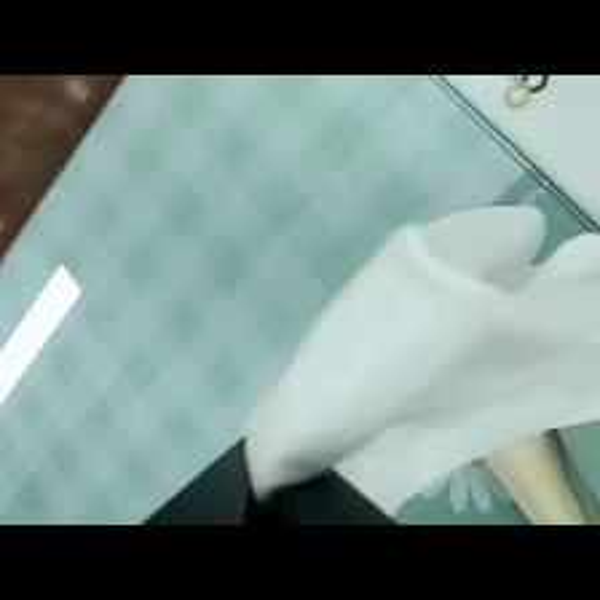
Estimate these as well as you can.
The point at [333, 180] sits 57.0 centimeters from the camera.
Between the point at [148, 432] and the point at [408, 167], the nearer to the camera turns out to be the point at [408, 167].
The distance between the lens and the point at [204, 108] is 62.2 centimeters.
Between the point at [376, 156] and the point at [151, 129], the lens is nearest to the point at [376, 156].
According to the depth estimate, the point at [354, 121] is 55.7 centimeters from the camera.
